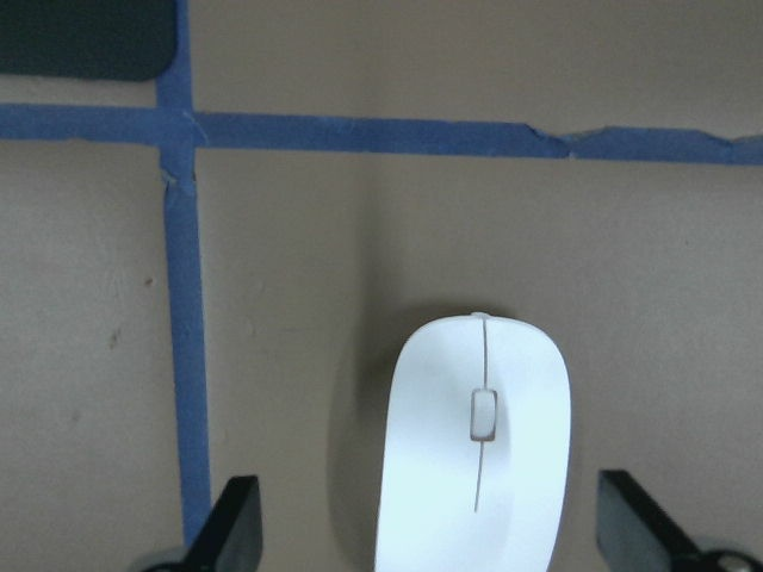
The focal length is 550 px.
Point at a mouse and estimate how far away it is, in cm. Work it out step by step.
Position in the image: (481, 411)
Edges: (385, 438), (567, 455)
Size in the image = sqrt((567 - 385)^2 + (455 - 438)^2) = 183 px
Real size: about 5.6 cm
Distance from the camera = focal length * real size / size in the image = 550 * 5.6 / 183 = 16.8 cm
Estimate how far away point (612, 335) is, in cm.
18.1
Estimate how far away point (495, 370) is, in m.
0.16
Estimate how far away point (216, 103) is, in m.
0.16
